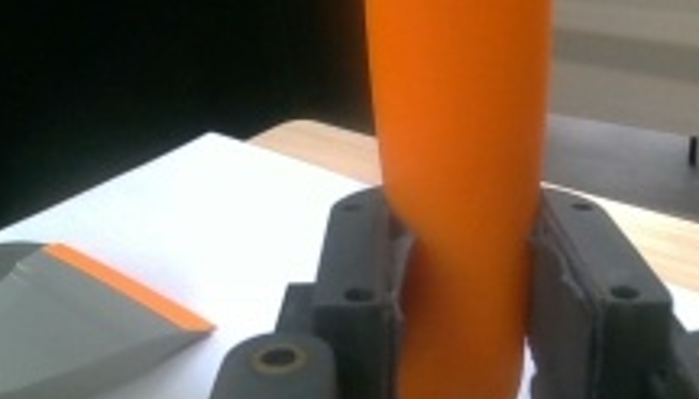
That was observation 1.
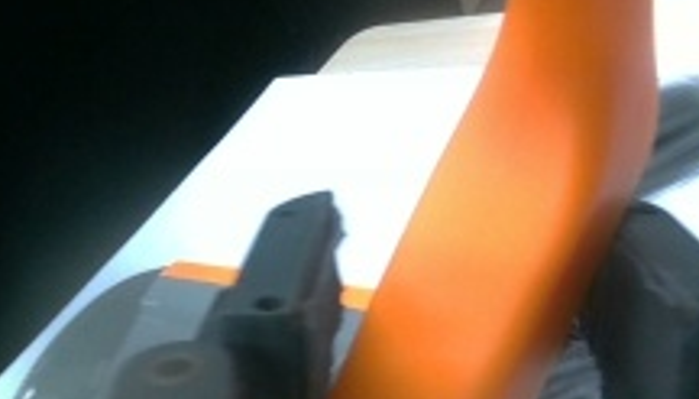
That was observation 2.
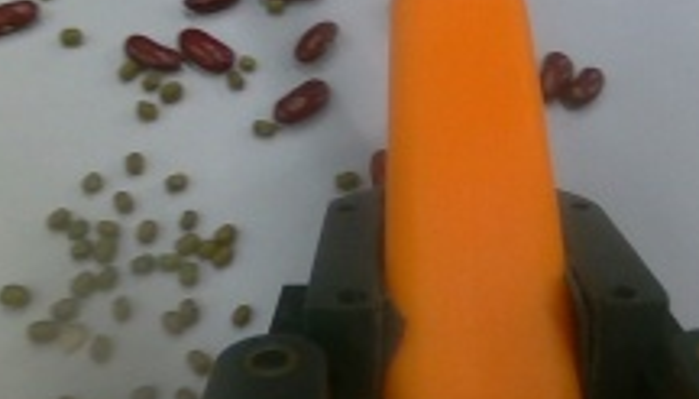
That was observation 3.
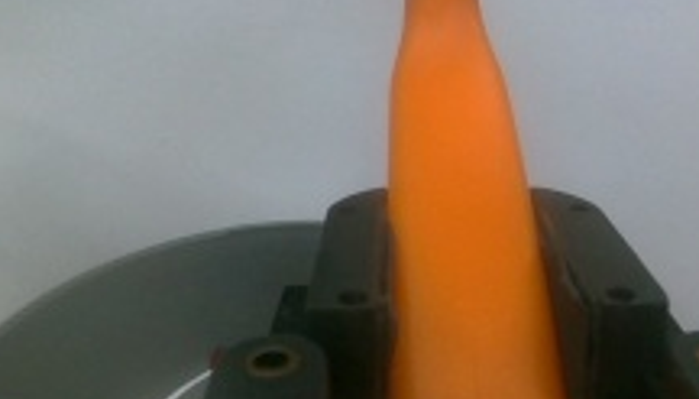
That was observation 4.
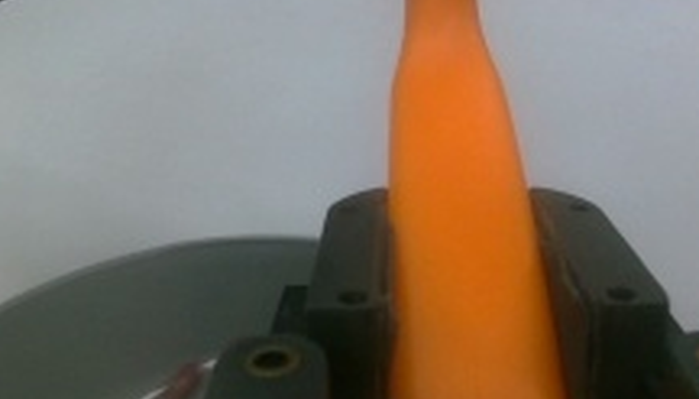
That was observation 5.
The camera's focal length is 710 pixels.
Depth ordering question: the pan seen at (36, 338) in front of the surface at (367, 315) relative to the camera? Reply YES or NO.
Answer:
NO
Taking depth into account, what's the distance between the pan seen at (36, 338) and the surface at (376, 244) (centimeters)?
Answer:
around 13.0 centimetres
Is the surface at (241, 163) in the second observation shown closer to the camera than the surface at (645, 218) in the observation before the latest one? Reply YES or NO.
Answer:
NO
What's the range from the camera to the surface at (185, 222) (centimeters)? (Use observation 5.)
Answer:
around 26.2 centimetres
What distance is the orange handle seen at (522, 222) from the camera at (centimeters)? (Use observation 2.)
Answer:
around 8.3 centimetres
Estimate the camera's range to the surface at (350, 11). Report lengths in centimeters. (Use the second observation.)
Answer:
around 121.1 centimetres
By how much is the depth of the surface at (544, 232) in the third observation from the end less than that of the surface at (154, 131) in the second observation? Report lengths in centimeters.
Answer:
84.8 centimetres
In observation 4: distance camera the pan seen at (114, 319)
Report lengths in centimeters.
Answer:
around 19.2 centimetres
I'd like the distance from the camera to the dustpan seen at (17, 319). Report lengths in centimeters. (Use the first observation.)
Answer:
around 44.2 centimetres
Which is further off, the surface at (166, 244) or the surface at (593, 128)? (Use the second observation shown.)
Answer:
the surface at (166, 244)
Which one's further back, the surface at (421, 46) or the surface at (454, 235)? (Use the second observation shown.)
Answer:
the surface at (421, 46)
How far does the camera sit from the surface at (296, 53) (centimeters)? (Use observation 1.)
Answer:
around 131.9 centimetres
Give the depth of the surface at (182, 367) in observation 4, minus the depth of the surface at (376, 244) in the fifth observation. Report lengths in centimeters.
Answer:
10.6 centimetres
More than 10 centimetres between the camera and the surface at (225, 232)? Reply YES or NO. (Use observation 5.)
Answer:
YES
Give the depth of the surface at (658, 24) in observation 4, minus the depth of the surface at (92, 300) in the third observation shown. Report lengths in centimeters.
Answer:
17.3 centimetres
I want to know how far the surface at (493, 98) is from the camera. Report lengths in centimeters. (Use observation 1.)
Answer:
around 8.1 centimetres
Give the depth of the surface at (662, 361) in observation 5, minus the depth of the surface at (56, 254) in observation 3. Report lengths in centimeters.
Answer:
-8.3 centimetres
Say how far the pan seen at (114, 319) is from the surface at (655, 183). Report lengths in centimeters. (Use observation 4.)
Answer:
around 18.3 centimetres
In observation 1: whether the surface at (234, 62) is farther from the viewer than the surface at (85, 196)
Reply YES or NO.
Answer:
YES
